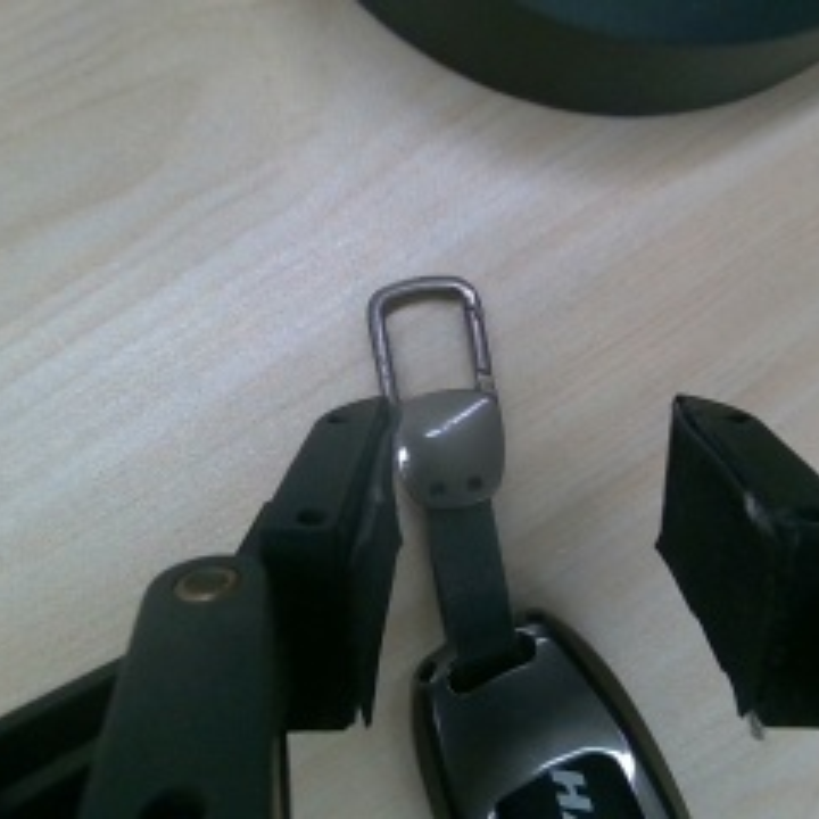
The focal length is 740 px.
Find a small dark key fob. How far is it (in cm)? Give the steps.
Pixel: (534, 742)
Opposite edges: (414, 714), (636, 714)
Size in pixels = 636 - 414 = 222 px
Physical size: about 3.8 cm
Depth = focal length * physical size / size in pixels = 740 * 3.8 / 222 = 12.7 cm
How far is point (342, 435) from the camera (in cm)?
9.4
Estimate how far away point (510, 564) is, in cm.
14.2
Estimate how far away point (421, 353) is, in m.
0.14
